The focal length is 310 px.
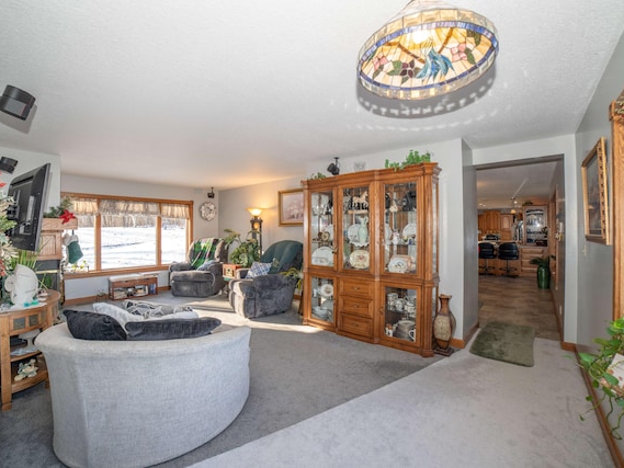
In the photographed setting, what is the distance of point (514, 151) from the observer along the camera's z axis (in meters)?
3.63

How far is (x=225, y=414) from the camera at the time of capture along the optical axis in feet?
6.63

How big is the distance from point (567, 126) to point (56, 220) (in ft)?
18.4

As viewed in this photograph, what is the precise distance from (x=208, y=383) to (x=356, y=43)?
7.12 feet

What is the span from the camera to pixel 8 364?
230cm

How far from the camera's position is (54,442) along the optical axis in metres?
1.83

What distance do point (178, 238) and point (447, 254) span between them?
600 centimetres

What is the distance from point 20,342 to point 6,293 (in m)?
0.47

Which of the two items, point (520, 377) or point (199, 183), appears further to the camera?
point (199, 183)

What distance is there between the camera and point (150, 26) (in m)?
1.58

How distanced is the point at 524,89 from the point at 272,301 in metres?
3.95

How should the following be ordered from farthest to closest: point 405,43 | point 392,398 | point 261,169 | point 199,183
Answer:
point 199,183 → point 261,169 → point 392,398 → point 405,43

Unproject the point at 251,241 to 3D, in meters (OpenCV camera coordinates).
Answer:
(-1.26, 0.16, 6.43)

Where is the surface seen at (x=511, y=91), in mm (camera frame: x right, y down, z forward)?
(1470, -1051, 2271)

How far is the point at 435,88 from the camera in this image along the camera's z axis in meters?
1.31

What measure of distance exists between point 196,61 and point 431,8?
4.93ft

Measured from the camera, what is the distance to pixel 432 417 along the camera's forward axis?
217 centimetres

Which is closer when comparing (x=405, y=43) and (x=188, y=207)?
(x=405, y=43)

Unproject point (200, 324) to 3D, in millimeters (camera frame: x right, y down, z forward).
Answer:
(-708, 575, 1944)

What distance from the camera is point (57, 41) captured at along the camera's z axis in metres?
1.70

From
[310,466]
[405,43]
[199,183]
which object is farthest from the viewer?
[199,183]

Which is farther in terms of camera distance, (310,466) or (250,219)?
(250,219)

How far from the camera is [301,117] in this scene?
2.85 metres
